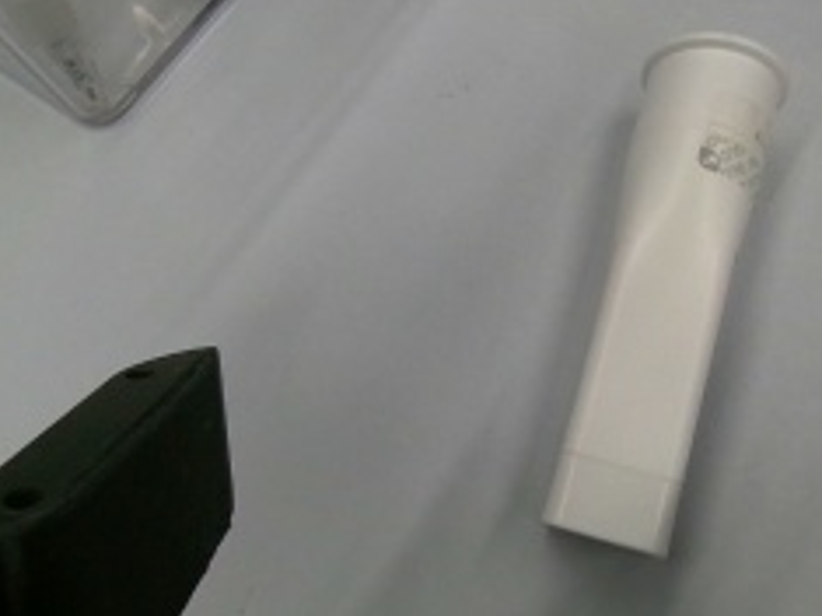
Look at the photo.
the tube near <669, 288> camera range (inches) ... 5
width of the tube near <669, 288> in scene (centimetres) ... 2
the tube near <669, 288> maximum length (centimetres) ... 9
